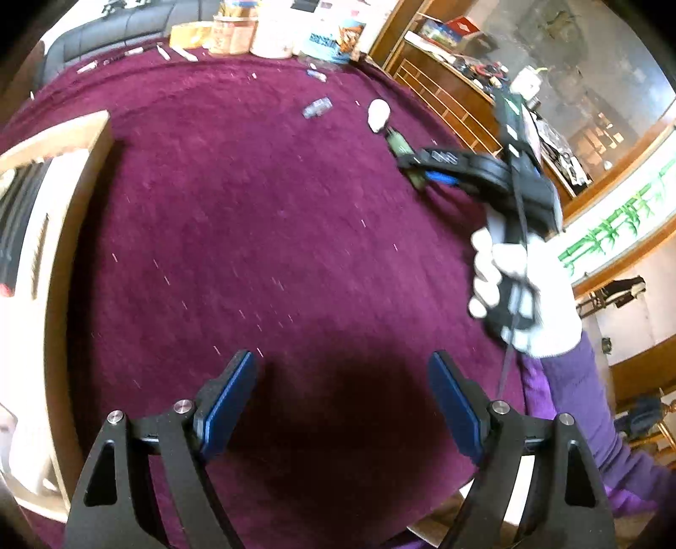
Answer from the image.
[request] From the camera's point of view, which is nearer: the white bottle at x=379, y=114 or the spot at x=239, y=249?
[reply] the spot at x=239, y=249
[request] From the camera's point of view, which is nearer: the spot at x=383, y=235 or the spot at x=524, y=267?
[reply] the spot at x=524, y=267
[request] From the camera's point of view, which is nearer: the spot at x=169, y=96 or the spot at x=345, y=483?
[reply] the spot at x=345, y=483
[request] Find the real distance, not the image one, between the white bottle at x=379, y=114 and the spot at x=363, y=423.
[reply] About 37.1 cm apart.
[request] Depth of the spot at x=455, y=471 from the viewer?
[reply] Somewhere near 16.2 cm.
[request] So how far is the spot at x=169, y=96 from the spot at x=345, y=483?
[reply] About 44.6 cm apart.
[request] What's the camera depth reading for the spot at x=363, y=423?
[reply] Estimated at 15.6 cm.
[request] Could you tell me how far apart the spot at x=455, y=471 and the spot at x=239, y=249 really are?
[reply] 24.8 cm
